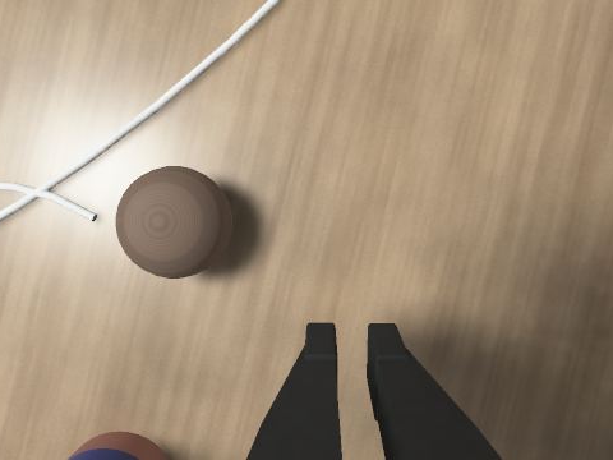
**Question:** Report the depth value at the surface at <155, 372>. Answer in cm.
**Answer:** 19.4

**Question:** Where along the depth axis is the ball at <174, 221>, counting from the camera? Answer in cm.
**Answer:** 15.4

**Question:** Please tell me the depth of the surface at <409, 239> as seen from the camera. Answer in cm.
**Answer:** 19.3

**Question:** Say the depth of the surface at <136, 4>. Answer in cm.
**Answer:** 19.3

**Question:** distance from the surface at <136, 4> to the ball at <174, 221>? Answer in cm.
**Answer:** 9.9

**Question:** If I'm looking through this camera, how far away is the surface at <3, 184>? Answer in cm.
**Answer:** 19.0

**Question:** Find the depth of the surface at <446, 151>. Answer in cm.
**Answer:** 19.3

